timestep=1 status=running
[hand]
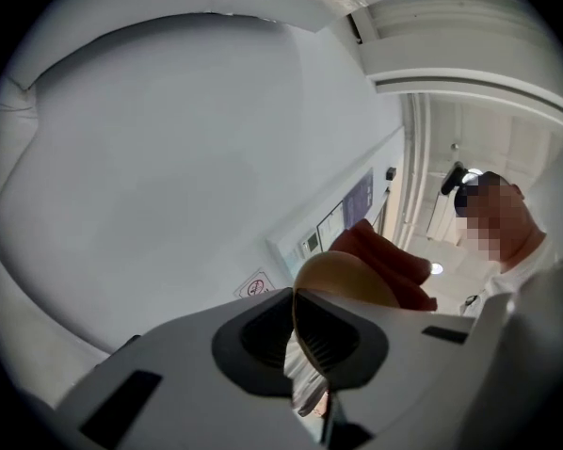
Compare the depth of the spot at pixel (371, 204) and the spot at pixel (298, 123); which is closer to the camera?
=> The spot at pixel (298, 123) is in front.
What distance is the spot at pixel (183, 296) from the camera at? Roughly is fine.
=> It's about 30 centimeters away.
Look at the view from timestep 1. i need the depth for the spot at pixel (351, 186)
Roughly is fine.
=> I'd estimate 65 centimeters.
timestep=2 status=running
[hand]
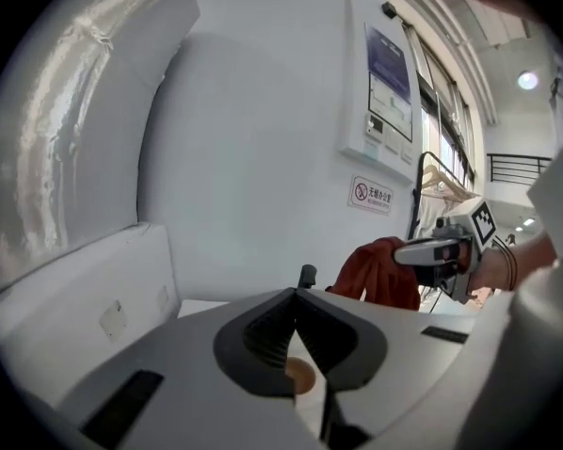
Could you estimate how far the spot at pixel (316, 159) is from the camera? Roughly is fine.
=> Around 42 centimeters.
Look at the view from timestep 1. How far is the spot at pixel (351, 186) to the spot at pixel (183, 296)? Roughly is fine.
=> Roughly 79 centimeters in a straight line.
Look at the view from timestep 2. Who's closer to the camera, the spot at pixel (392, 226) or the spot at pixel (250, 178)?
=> Should be the spot at pixel (250, 178).
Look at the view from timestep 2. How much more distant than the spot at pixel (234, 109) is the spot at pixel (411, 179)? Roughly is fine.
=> By about 16 centimeters.
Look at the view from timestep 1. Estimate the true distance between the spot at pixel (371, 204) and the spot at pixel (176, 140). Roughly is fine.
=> approx 115 centimeters
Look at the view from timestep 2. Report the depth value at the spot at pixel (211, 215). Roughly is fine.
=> 38 centimeters from the camera.
